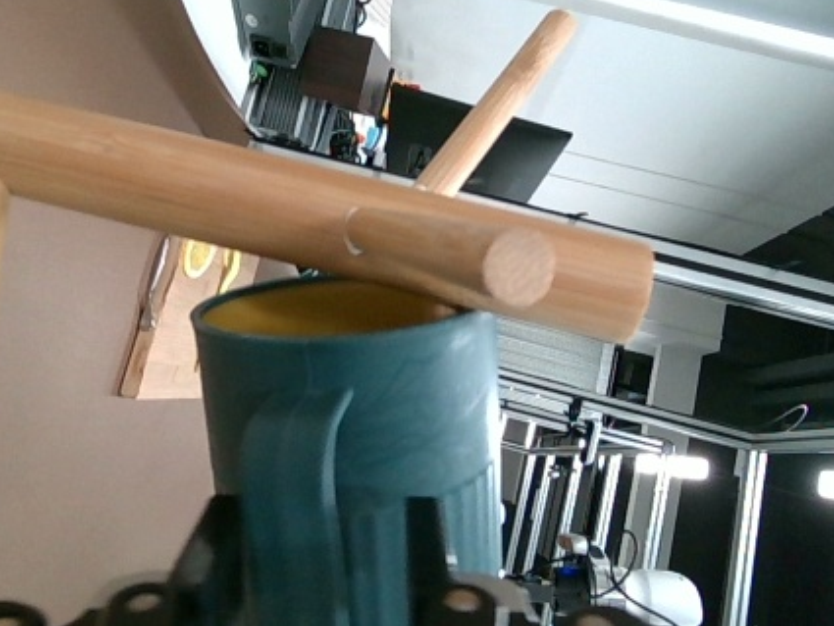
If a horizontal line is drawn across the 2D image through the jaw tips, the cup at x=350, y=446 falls above it.
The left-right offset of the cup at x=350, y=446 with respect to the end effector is 0.6 centimeters right.
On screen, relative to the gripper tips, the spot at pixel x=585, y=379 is higher.
